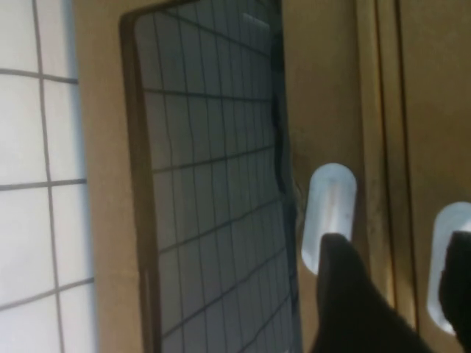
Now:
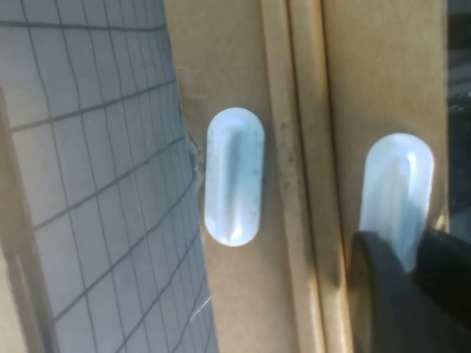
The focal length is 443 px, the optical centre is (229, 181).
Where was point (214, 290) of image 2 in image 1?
[304, 312]
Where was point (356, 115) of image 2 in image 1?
[434, 176]
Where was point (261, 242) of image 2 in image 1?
hidden
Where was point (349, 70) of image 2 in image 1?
[430, 140]
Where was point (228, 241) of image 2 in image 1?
hidden
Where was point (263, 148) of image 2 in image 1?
[355, 197]
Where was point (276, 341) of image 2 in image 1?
out of view
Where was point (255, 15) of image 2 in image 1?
[356, 97]
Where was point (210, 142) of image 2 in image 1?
[312, 188]
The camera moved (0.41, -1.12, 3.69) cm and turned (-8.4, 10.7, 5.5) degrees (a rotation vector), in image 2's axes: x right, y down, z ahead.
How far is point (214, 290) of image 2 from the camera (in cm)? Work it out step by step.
In image 1: (304, 312)
Lens distortion: small
Without the rotation = (304, 312) rotated by (8.4, -10.7, -5.5) degrees = (228, 239)
Parallax in y = 239 - 290 = -51 px
Pixels from centre = 239 - 181 = 58 px
Depth = (focal length * move down - pixels from centre * move ahead) / parallax = (443 * (-1.12) - 58 * 3.69) / (-51) = (-496.16 - 214.02) / (-51) = -710.18 / (-51) = 13.9 cm
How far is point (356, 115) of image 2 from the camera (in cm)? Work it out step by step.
In image 1: (434, 176)
Lens distortion: small
Without the rotation = (434, 176) rotated by (8.4, -10.7, -5.5) degrees = (338, 98)
Parallax in x = 338 - 356 = -18 px
Pixels from centre = 338 - 229 = 109 px
Depth = (focal length * move right - pixels from centre * move ahead) / parallax = (443 * 0.41 - 109 * 3.69) / (-18) = (181.63 - 402.21) / (-18) = -220.58 / (-18) = 12.3 cm
